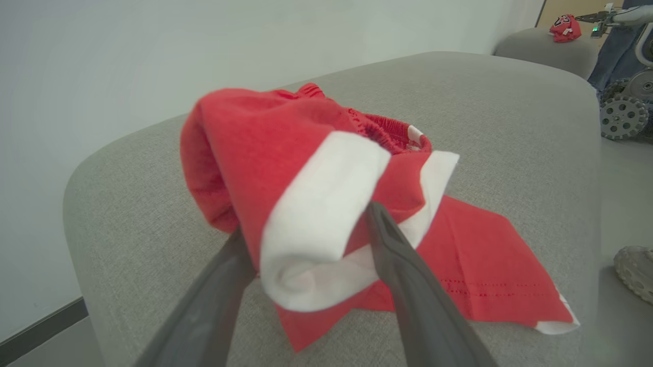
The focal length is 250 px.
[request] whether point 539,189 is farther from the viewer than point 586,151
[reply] no
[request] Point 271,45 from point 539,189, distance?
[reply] 50.6 centimeters
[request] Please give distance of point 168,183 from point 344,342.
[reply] 16.9 centimeters
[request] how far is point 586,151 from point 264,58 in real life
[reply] 53.5 centimeters
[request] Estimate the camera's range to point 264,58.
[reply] 49.2 centimeters
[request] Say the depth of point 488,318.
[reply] 12.0 centimeters
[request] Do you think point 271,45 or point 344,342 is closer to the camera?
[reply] point 344,342
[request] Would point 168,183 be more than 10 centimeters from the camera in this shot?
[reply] yes
